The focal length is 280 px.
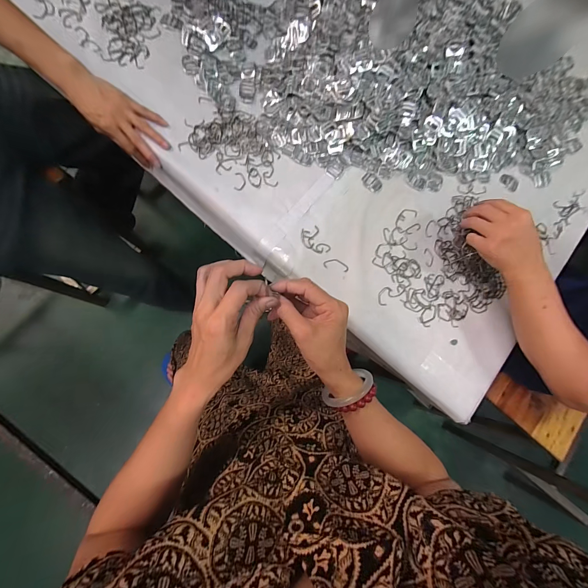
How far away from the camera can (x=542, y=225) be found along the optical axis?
1.818ft

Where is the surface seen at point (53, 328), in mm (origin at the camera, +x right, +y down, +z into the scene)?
(-962, 136, 1121)

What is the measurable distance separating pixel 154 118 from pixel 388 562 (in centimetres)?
62.4

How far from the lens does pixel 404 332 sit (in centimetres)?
49.0

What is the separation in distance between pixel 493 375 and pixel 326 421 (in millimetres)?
316

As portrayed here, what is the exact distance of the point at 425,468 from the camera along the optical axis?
0.320 m

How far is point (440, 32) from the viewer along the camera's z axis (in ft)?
1.588

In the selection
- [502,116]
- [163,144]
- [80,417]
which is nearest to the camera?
[163,144]

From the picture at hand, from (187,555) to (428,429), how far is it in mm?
1384

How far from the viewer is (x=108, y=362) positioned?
114.2 cm

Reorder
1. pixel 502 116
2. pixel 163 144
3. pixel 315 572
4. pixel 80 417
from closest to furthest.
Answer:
pixel 315 572 → pixel 163 144 → pixel 502 116 → pixel 80 417

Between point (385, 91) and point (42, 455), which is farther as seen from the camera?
point (42, 455)

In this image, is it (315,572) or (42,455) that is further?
(42,455)

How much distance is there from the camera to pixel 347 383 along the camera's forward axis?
0.305 m

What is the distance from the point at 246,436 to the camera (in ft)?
1.275

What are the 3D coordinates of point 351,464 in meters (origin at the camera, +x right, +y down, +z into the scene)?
(0.059, 0.177, 0.291)

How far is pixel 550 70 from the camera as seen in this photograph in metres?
0.587

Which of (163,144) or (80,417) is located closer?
(163,144)

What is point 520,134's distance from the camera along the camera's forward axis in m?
0.543

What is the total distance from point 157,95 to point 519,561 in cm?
71.2

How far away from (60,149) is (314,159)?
21.75 inches

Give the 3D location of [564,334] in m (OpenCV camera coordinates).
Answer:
(0.383, 0.057, 0.398)

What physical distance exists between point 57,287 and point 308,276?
0.939 metres
